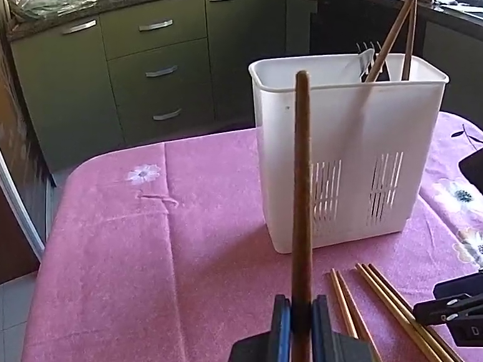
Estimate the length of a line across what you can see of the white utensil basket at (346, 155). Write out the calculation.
True size ≈ 16.1 cm
Edges: (346, 54), (365, 238)
Apparent size = √((365 − 346)² + (238 − 54)²) = 185 px
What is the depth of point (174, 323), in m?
0.280
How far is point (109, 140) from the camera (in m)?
1.623
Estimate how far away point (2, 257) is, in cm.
105.9
